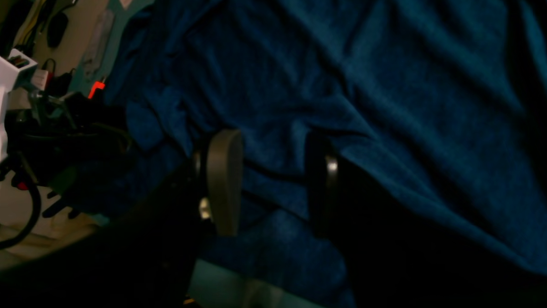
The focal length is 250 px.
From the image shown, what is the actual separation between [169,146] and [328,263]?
22.5 cm

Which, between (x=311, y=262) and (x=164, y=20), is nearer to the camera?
(x=311, y=262)

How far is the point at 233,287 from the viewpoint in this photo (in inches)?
8.57

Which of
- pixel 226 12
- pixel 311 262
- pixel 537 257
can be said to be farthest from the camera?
pixel 226 12

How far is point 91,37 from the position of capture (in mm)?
525

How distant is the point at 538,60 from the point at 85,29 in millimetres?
753

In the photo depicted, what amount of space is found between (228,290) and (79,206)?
1.006 feet

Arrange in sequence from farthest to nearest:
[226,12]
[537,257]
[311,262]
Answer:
[226,12] → [311,262] → [537,257]

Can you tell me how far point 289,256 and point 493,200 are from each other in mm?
133

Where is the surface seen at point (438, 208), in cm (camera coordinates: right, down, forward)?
(9.7, 3.2, 14.8)

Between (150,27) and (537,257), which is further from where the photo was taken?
(150,27)

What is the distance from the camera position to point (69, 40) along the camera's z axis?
1.996 feet

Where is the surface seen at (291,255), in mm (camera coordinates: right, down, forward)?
(14, 77, 189)

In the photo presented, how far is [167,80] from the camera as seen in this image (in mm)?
339

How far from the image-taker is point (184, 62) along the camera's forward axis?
1.080ft

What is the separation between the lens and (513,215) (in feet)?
0.431

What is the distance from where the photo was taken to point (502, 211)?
0.134 meters

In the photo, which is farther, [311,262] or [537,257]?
[311,262]

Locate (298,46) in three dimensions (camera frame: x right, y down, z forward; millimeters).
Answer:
(24, -102, 240)

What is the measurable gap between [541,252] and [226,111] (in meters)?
0.254

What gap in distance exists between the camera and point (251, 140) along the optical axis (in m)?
0.231

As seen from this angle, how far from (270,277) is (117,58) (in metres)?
0.458

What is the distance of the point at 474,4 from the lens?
167 mm
